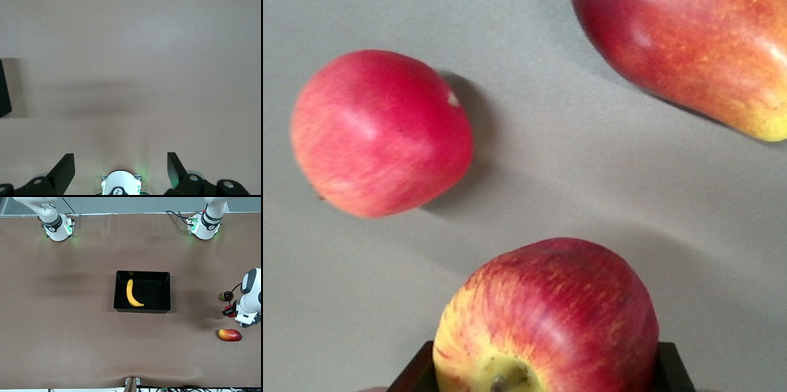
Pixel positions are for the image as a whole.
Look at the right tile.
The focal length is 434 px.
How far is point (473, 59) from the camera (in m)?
0.229
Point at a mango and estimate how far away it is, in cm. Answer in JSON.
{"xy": [701, 33], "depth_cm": 15.5}
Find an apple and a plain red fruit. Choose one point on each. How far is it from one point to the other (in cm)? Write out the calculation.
Apple: at (545, 366), depth ≈ 12.2 cm
Plain red fruit: at (381, 132), depth ≈ 17.8 cm
Offset in the image plane ≈ 10.5 cm
Depth offset = 17.8 - 12.2 = 5.6 cm
Total distance = √(offset in the image plane² + depth offset²) = √(10.5² + 5.6²) = 11.9 cm
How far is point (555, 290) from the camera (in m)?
0.126
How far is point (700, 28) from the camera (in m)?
0.155
